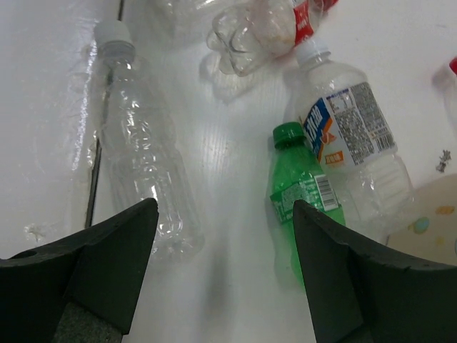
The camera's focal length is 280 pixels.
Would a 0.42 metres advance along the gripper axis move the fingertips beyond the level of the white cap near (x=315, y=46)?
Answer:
yep
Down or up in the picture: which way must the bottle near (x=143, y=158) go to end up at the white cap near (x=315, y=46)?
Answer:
up
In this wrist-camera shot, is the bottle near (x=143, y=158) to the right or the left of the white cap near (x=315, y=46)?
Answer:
left
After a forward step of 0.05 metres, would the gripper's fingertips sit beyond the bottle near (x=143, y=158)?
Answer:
nope
